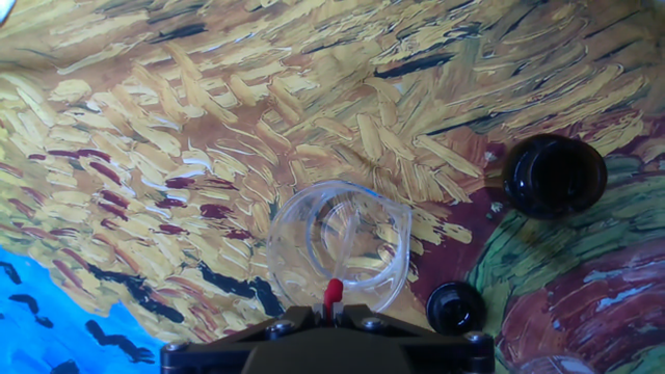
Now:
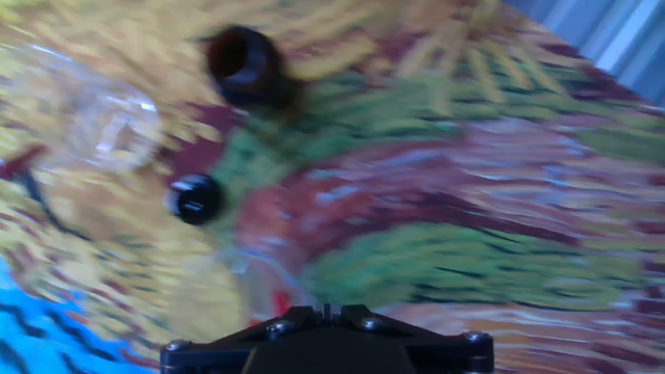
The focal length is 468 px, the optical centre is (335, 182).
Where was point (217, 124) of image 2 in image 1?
[470, 224]
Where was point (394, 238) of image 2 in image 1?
out of view
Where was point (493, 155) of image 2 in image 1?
out of view
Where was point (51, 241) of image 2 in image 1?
hidden
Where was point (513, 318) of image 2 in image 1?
out of view
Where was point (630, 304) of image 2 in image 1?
out of view
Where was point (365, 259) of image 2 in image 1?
out of view
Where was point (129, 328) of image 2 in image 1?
out of view
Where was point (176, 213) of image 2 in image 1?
[432, 324]
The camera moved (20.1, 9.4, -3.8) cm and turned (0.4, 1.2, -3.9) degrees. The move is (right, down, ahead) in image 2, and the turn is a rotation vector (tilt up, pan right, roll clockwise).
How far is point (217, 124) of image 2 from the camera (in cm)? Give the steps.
Match in image 1: (470, 224)
Lens distortion: small
Corrected for the turn = (470, 224) rotated by (-0.4, -1.2, 3.9) degrees = (456, 236)
Shift in x = 456 - 217 = 239 px
Pixels from centre = 456 - 335 = 121 px
Depth = (focal length * move right - pixels from centre * move ahead) / shift = (468 * 20.1 - 121 * (-3.8)) / 239 = (9406.8 - (-459.8)) / 239 = 9866.6 / 239 = 41.3 cm
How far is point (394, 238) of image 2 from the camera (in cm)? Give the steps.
Match in image 1: out of view, so can't triangulate
Depth: about 39.7 cm
